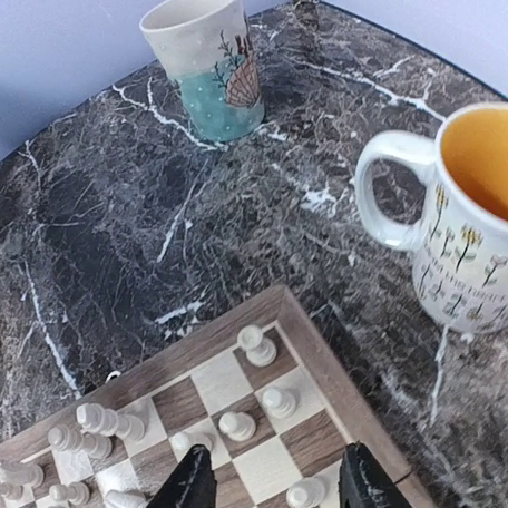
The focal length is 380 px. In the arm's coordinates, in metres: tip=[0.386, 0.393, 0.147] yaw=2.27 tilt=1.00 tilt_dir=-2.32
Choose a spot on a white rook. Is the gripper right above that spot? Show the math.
White rook: at (101, 420)
Where the gripper would land: (315, 469)
Offset right in the picture ≈ -0.107 m
Offset up in the picture ≈ 0.018 m
Picture right, in the arm's axes = (cos(yaw), sin(yaw)) = (cos(2.27), sin(2.27)) = (-0.644, 0.765)
Picture up, in the arm's axes = (-sin(yaw), cos(yaw)) = (-0.765, -0.644)
Move = offset right · picture right + offset up · picture up = -0.107 · (-0.644, 0.765) + 0.018 · (-0.765, -0.644) = (0.055, -0.093) m
Goal = tip + move = (0.386, 0.393) + (0.055, -0.093) = (0.441, 0.300) m
Length of the move = √(0.055² + (-0.093)²) = 0.108 m
Lined up (within 0.02 m)? 0.108 ≥ 0.02, so no
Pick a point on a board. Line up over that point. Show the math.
Board: at (203, 378)
Where the gripper would land: (315, 469)
Offset right in the picture ≈ -0.067 m
Offset up in the picture ≈ 0.055 m
Picture right, in the arm's axes = (cos(yaw), sin(yaw)) = (cos(2.27), sin(2.27)) = (-0.644, 0.765)
Picture up, in the arm's axes = (-sin(yaw), cos(yaw)) = (-0.765, -0.644)
Move = offset right · picture right + offset up · picture up = -0.067 · (-0.644, 0.765) + 0.055 · (-0.765, -0.644) = (0.001, -0.087) m
Goal = tip + move = (0.386, 0.393) + (0.001, -0.087) = (0.387, 0.306) m
Length of the move = √(0.001² + (-0.087)²) = 0.087 m
Lined up already (within 0.02 m)? 0.087 ≥ 0.02, so no
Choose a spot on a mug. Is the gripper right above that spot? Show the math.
Mug: at (201, 41)
Where the gripper would land: (315, 469)
Offset right in the picture ≈ -0.063 m
Offset up in the picture ≈ 0.284 m
Picture right, in the arm's axes = (cos(yaw), sin(yaw)) = (cos(2.27), sin(2.27)) = (-0.644, 0.765)
Picture up, in the arm's axes = (-sin(yaw), cos(yaw)) = (-0.765, -0.644)
Move = offset right · picture right + offset up · picture up = -0.063 · (-0.644, 0.765) + 0.284 · (-0.765, -0.644) = (-0.177, -0.231) m
Goal = tip + move = (0.386, 0.393) + (-0.177, -0.231) = (0.209, 0.162) m
Length of the move = √((-0.177)² + (-0.231)²) = 0.291 m
Lined up (within 0.02 m)? 0.291 ≥ 0.02, so no
